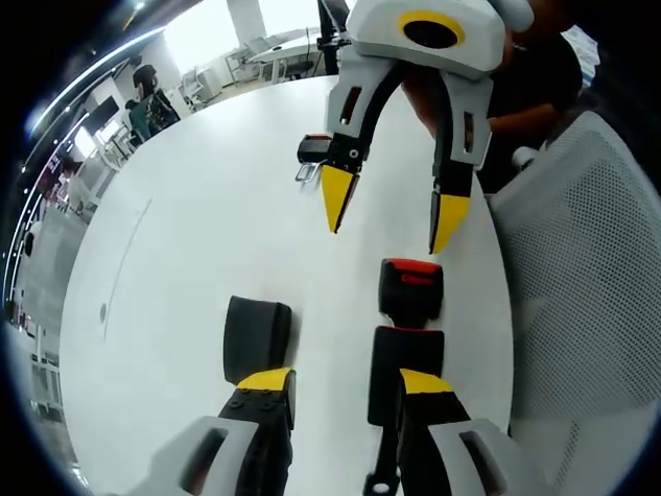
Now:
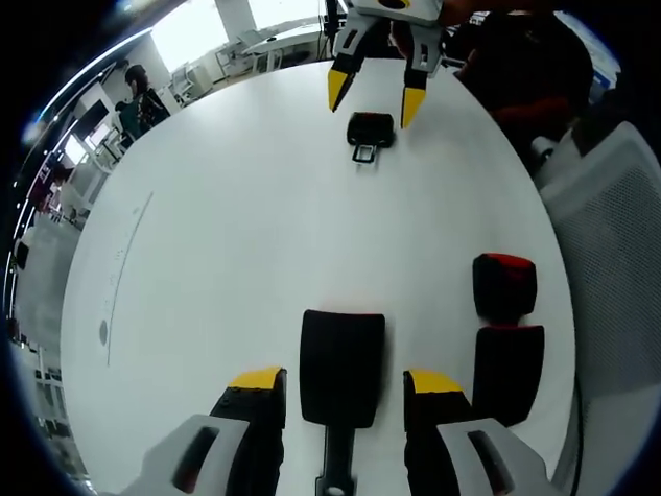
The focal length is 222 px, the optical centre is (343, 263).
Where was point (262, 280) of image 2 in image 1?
[217, 272]
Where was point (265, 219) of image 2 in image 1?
[227, 226]
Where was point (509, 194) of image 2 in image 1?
hidden
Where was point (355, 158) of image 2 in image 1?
[297, 177]
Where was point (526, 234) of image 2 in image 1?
[460, 242]
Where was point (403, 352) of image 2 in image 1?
[307, 338]
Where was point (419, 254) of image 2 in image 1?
[334, 258]
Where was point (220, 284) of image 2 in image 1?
[190, 274]
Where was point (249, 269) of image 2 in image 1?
[209, 264]
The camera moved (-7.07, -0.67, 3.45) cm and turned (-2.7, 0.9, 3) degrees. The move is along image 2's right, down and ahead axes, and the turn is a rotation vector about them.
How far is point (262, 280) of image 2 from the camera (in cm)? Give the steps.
In image 1: (217, 272)
Lens distortion: too large to triangulate
Depth by eye ~ 17.1 cm
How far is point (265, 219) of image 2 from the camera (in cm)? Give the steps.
In image 1: (227, 226)
Lens distortion: too large to triangulate
Depth by eye ~ 19.3 cm
